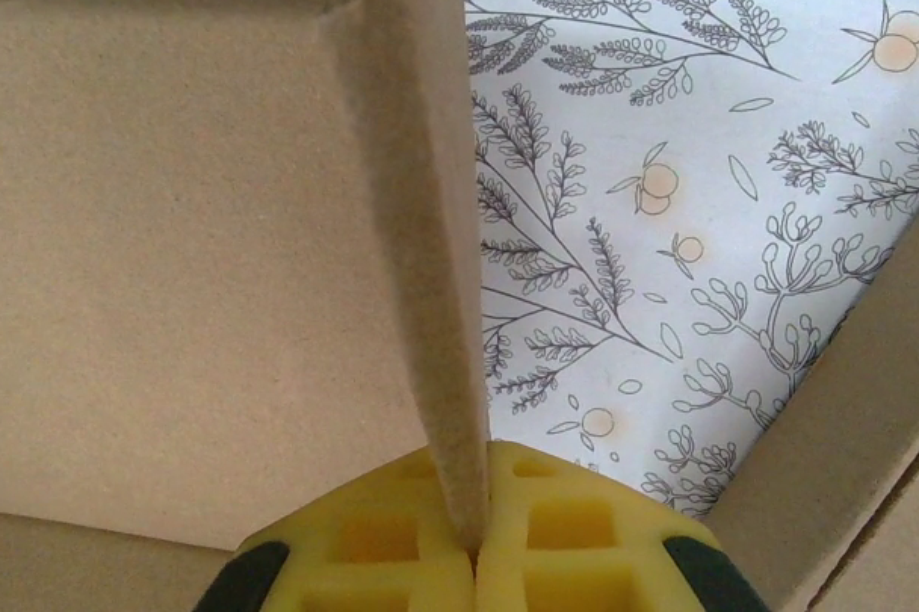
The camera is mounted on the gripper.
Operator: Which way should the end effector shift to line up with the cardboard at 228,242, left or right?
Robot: left
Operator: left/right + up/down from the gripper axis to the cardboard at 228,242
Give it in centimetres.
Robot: left by 5.0 centimetres; up by 2.1 centimetres
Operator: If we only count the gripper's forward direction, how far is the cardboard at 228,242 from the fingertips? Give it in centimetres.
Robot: 4.2 centimetres
